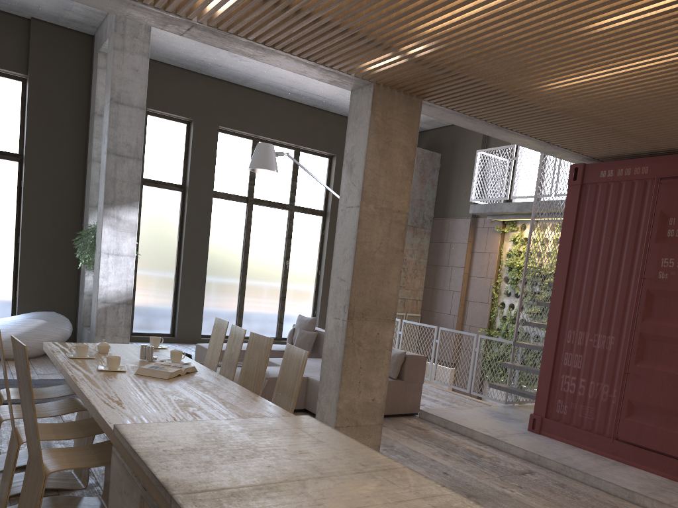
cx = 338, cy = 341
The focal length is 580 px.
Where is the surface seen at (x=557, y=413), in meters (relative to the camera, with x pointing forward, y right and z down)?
(6.61, 2.49, 0.82)

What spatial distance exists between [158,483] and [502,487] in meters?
3.78

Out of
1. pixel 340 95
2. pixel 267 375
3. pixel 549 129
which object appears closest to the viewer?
pixel 549 129

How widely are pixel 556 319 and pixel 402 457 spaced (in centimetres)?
253

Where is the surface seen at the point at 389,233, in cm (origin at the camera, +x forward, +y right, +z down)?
(503, 44, -93)

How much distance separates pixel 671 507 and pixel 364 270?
321 centimetres

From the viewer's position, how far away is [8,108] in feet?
30.6

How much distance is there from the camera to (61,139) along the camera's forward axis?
9516 millimetres

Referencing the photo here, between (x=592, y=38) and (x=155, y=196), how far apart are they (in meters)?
9.03

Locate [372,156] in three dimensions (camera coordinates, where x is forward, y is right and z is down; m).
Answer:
(4.81, 0.28, -1.53)

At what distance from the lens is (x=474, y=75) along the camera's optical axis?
4305mm

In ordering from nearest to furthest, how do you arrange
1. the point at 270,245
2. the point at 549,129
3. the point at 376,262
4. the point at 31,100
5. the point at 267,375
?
1. the point at 376,262
2. the point at 549,129
3. the point at 267,375
4. the point at 31,100
5. the point at 270,245

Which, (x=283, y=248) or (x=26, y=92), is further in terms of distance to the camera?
(x=283, y=248)

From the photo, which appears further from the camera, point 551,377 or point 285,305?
point 285,305

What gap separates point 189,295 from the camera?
11.4 metres

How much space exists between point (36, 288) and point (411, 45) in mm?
8046

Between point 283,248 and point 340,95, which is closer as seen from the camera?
point 340,95

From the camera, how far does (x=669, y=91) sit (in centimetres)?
419

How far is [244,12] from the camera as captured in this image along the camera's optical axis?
3656 mm

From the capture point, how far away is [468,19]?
3.42 metres

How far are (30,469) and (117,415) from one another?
27.6 inches

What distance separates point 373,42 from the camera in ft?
12.8

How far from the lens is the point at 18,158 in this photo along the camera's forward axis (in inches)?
372
